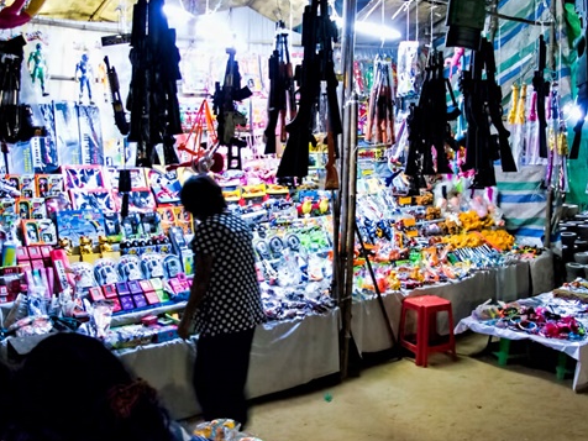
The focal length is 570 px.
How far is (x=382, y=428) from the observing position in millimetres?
4038

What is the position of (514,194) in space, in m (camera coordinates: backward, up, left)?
(-7.53, 0.34, -2.87)

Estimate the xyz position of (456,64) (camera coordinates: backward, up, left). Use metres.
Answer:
(-7.06, 1.91, -1.99)

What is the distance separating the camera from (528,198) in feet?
24.2

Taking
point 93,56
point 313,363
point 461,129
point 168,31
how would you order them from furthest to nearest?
point 461,129
point 93,56
point 313,363
point 168,31

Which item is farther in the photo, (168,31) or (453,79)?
(453,79)

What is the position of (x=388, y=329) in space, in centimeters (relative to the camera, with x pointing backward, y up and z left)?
(-540, -102, -88)

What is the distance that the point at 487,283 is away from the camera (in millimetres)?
6340

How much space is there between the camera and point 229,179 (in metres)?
6.09

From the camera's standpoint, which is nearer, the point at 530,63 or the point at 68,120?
the point at 68,120

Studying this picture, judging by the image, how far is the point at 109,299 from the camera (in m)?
4.46

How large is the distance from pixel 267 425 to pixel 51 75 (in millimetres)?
3918

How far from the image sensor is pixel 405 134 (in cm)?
564

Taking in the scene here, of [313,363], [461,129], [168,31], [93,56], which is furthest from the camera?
[461,129]

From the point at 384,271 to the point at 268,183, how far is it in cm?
158

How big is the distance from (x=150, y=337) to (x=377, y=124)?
3.29 meters

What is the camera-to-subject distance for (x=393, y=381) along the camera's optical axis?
491 centimetres

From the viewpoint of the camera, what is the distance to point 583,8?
12.9 feet

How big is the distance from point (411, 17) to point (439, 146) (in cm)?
383

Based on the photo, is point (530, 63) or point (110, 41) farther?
point (530, 63)

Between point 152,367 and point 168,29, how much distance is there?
7.33ft

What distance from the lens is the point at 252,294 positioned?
11.3 feet

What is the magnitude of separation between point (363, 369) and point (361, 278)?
926mm
